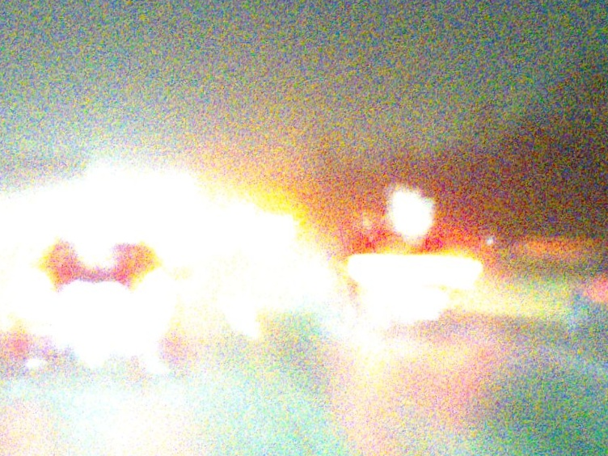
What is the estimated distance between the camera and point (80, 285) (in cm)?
1127

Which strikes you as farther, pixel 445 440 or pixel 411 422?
pixel 411 422

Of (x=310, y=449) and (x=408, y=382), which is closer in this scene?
(x=310, y=449)

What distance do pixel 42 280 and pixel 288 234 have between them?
57.0m

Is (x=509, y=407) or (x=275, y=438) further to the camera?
(x=509, y=407)

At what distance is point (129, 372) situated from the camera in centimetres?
1134

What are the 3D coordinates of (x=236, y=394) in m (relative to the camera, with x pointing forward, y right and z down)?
(11.23, -0.58, 1.36)

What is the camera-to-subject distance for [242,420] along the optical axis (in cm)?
957

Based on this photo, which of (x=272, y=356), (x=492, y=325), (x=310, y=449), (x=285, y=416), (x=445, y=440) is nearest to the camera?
(x=310, y=449)

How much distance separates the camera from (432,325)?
17623mm

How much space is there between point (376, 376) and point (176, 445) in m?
4.43

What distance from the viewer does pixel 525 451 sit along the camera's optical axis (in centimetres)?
869

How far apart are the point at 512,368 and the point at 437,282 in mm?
3785

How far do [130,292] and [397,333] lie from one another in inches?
254

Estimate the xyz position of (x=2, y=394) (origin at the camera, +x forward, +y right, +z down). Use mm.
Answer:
(11055, -2589, 1354)

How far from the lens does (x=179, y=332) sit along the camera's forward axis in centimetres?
1145

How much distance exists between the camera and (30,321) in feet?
36.9

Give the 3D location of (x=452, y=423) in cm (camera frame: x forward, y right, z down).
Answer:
(998, 112, 142)

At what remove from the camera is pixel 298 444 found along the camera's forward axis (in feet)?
28.8

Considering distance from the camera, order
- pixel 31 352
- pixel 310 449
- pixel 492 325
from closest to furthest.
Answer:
1. pixel 310 449
2. pixel 31 352
3. pixel 492 325

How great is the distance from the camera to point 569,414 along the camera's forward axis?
1059 centimetres

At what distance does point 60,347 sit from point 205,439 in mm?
2772

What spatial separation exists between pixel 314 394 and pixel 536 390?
7.06 feet
